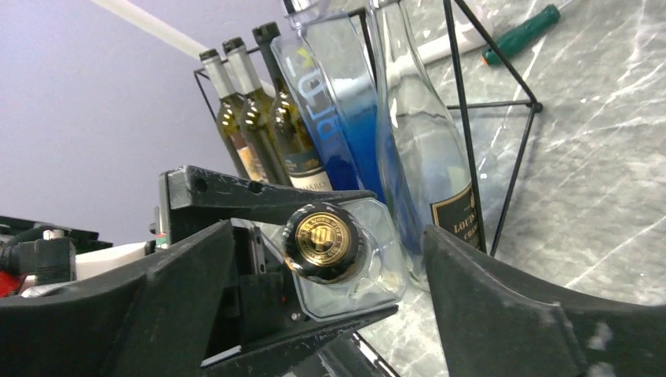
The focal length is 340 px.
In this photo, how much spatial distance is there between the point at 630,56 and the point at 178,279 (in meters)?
0.43

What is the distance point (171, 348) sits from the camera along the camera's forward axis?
0.10 meters

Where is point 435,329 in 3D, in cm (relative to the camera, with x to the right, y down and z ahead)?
(10.9, 16.2, 38.5)

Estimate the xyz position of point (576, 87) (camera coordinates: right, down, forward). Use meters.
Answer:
(0.248, -0.104, 0.352)

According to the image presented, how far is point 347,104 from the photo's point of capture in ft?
1.08

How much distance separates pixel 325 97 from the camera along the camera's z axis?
0.33 meters

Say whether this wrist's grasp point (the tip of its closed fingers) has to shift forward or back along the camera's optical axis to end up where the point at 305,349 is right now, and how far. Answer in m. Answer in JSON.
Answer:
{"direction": "forward", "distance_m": 0.031}

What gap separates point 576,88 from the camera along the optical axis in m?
0.35

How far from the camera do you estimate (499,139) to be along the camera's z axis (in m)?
0.39

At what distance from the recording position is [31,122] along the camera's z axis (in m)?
0.55

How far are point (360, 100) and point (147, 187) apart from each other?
550 millimetres

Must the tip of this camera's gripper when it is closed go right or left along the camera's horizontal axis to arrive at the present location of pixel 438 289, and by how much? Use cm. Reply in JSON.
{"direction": "right", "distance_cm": 4.2}

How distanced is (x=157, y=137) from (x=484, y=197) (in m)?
0.61

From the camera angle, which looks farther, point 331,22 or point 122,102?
point 122,102

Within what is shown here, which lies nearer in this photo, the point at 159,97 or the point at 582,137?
the point at 582,137

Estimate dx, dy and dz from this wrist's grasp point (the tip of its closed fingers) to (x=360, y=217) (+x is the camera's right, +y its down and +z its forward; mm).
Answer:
(18, -1, 57)

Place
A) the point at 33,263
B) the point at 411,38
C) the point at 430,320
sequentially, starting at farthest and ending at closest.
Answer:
the point at 430,320 > the point at 411,38 > the point at 33,263

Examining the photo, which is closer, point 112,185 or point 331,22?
point 331,22

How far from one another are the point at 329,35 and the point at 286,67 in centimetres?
5.1

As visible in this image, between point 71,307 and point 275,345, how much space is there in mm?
126

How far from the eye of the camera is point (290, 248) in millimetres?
127

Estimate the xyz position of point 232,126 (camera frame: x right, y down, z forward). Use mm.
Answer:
(-164, -93, 525)

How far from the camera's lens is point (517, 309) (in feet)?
0.23

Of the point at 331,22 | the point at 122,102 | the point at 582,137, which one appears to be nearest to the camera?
the point at 331,22

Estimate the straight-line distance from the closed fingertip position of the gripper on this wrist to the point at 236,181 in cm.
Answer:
6.5

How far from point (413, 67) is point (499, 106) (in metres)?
0.19

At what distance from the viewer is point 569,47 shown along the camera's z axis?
1.207 ft
